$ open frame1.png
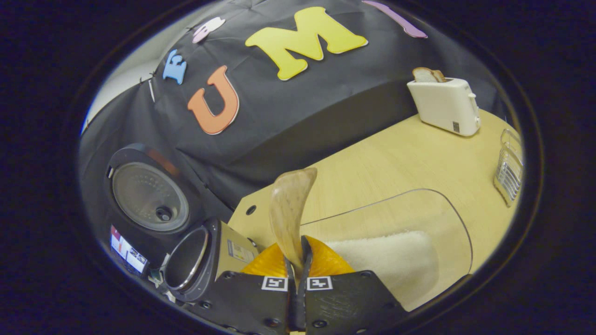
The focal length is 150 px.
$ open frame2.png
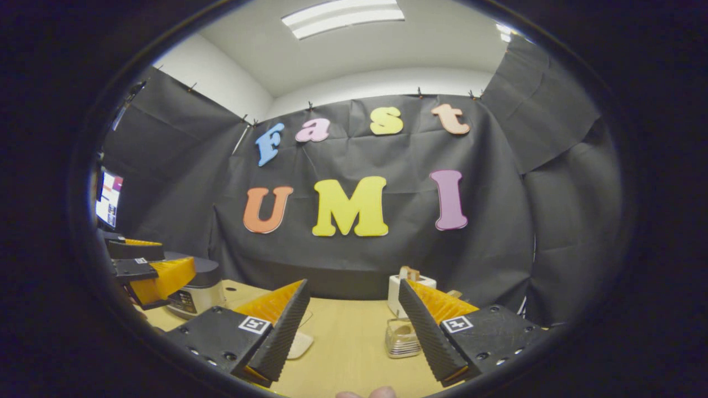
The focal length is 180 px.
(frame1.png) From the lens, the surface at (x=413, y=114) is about 15.4 inches away.
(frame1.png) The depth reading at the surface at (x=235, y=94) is 19.1 inches.
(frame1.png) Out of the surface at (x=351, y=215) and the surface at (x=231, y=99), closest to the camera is the surface at (x=351, y=215).
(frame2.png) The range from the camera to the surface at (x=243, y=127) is 50.0 inches.
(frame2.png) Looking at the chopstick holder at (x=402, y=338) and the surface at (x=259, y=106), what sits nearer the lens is the chopstick holder at (x=402, y=338).
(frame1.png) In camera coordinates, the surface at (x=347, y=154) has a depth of 19.9 inches.
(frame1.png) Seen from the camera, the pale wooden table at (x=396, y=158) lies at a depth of 13.4 inches.
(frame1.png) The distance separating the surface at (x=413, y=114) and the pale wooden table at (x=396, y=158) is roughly 11.3 inches.
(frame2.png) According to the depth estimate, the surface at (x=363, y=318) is 19.5 inches from the camera.
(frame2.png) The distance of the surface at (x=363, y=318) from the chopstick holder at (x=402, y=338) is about 12.5 inches.
